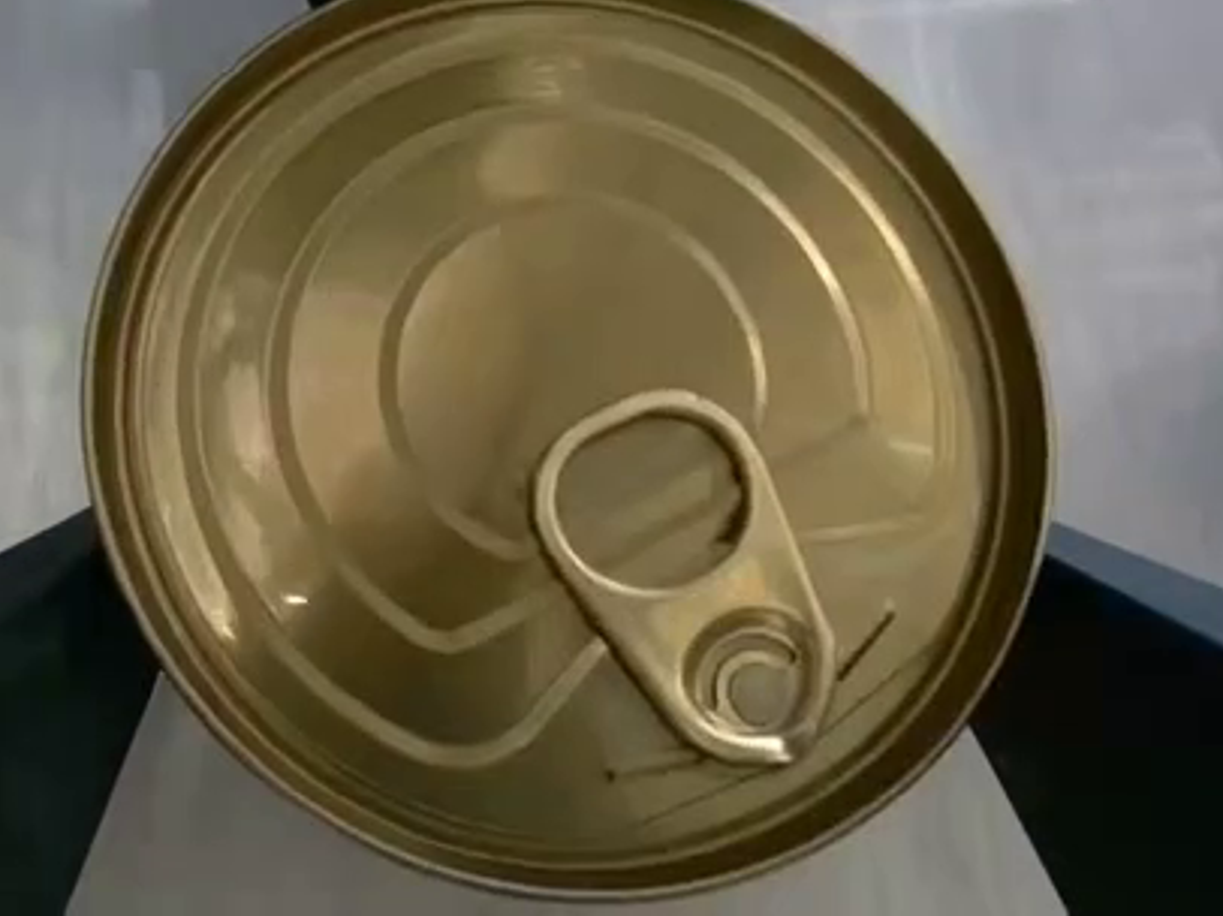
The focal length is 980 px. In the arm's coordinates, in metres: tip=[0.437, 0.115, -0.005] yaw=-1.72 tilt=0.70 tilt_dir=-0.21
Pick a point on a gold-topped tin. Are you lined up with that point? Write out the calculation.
Gold-topped tin: at (573, 438)
Where the gripper would land if lowered vertically: (565, 541)
Error right in the image: about -0.004 m
Error up in the image: about 0.001 m
Image right, in the arm's axes = (cos(yaw), sin(yaw)) = (cos(-1.72), sin(-1.72)) = (-0.149, -0.989)
Image up, in the arm's axes = (-sin(yaw), cos(yaw)) = (0.989, -0.149)
Move = error right * image right + error up * image up = -0.004 * (-0.149, -0.989) + 0.001 * (0.989, -0.149) = (0.002, 0.004) m
New position = tip + move = (0.437, 0.115) + (0.002, 0.004) = (0.439, 0.119) m
Distance to move = sqrt(0.002^2 + 0.004^2) = 0.004 m
Lined up (within 0.02 m)? 0.004 < 0.02, so yes
